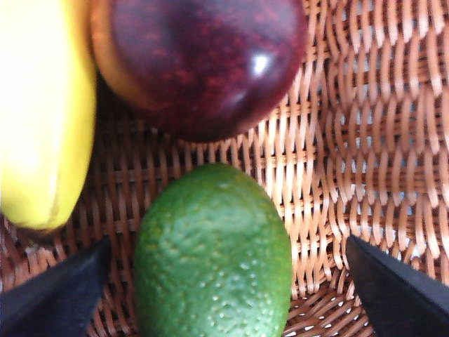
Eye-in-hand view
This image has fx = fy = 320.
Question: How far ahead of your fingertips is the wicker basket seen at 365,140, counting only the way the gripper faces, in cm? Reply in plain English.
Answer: Roughly 2.7 centimetres ahead of the tips.

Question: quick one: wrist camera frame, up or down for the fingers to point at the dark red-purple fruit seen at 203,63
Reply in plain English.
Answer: Needs to go up.

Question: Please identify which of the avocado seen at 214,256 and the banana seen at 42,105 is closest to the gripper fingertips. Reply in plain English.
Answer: The avocado is the nearer one.

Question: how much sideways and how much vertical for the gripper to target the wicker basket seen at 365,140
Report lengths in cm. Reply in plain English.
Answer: 5.7 centimetres to the right and 3.4 centimetres up.

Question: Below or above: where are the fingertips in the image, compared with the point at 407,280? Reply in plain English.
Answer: In the image, the fingertips are above the point at 407,280.

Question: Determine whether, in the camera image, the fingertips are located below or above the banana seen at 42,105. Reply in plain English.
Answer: The fingertips appear below the banana seen at 42,105 in the camera image.

